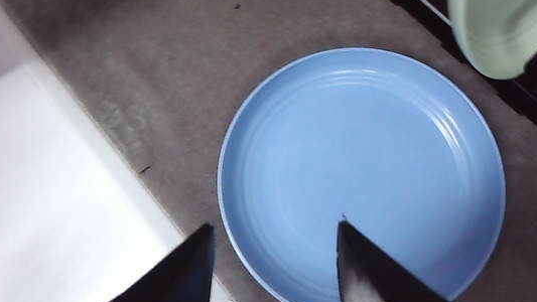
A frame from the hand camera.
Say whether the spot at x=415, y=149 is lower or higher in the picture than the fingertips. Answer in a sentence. In the picture, the spot at x=415, y=149 appears higher than the fingertips.
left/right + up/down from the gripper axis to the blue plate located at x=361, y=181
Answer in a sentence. To center the blue plate located at x=361, y=181 on the tool axis, the gripper moves 0.066 meters to the right and 0.088 meters down.
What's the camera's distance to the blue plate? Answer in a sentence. Measured from the camera, the blue plate is 0.340 meters away.
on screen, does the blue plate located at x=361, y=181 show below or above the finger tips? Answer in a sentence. The blue plate located at x=361, y=181 appears above the finger tips in the 2D image.
